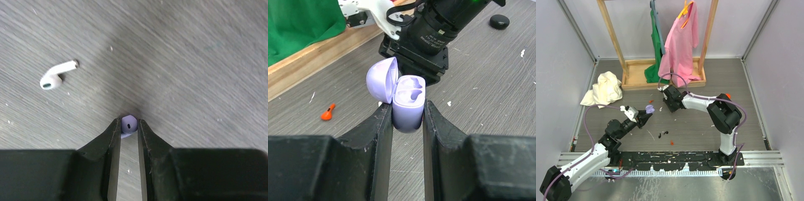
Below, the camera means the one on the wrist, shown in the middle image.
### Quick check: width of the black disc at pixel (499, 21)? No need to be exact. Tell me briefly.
Probably around 5 cm.

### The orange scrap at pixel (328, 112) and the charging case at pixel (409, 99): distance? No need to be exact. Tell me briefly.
I'd say 23 cm.

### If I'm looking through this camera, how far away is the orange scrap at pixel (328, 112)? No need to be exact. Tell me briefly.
31 cm.

